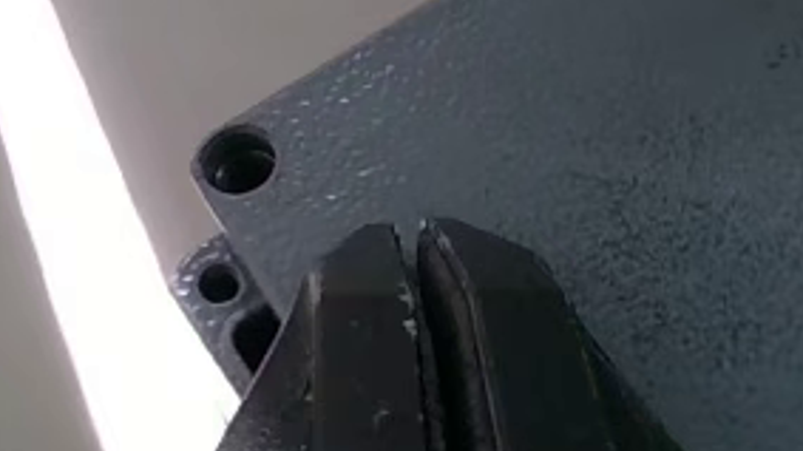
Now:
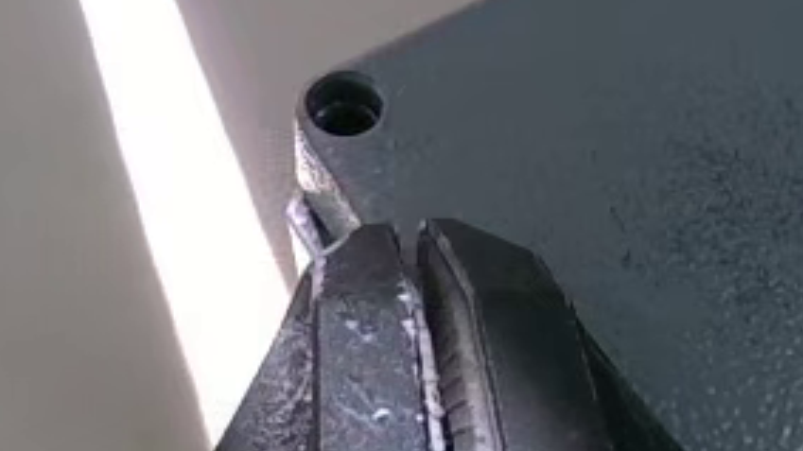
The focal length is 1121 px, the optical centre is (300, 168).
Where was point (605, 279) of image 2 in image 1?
hidden
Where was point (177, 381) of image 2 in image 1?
[86, 447]
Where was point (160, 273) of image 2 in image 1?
[67, 339]
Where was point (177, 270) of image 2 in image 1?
[83, 335]
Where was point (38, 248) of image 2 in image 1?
out of view
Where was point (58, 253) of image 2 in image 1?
out of view
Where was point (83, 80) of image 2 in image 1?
out of view
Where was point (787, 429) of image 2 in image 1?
out of view
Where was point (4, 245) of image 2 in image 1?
out of view
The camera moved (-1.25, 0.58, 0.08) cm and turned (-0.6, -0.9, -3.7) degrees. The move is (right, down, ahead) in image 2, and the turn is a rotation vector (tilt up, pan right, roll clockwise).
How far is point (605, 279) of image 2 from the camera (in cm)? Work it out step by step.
Match in image 1: hidden, so can't triangulate
Depth: about 10.6 cm
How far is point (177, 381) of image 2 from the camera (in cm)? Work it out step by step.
Match in image 1: (86, 447)
Lens distortion: small
Without the rotation = (86, 447) rotated by (0.6, 0.9, 3.7) degrees = (88, 420)
Shift in x = 88 - 177 = -89 px
Pixels from centre = 88 - 300 = -212 px
Depth = (focal length * move right - pixels from centre * move ahead) / shift = (1121 * (-1.25) - (-212) * 0.08) / (-89) = (-1401.25 - (-16.96)) / (-89) = -1384.29 / (-89) = 15.6 cm
